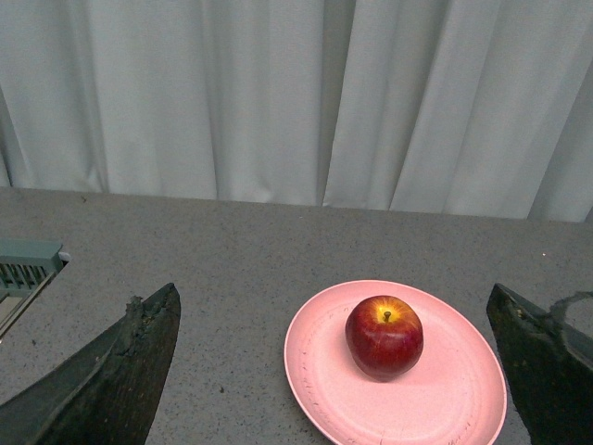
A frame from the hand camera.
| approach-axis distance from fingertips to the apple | 182mm |
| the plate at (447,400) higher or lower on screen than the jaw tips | lower |
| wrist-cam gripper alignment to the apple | right 75mm; down 196mm |
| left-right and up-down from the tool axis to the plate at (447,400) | right 144mm; down 271mm |
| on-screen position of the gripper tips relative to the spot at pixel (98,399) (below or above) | above |
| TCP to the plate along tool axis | 156mm |
